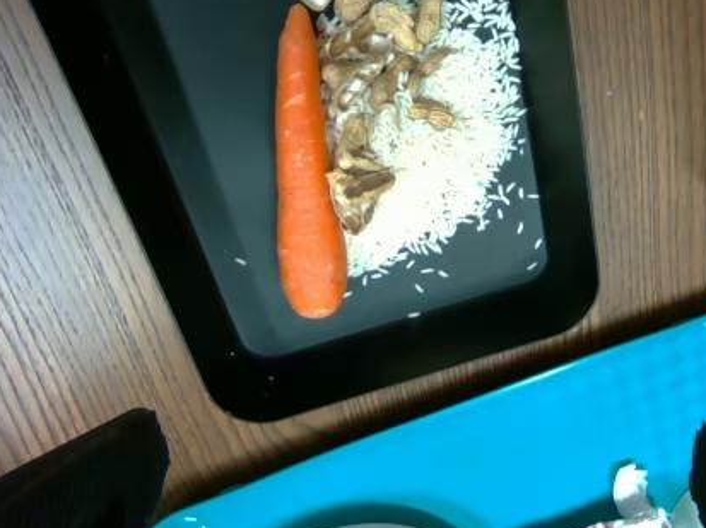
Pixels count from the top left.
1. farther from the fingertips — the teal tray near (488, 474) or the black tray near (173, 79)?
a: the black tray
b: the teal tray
b
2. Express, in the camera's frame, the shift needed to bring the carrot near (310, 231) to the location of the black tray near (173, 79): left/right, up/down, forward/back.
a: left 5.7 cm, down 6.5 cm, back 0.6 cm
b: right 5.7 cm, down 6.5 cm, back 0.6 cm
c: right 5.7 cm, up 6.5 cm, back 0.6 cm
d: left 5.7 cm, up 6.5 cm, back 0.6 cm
d
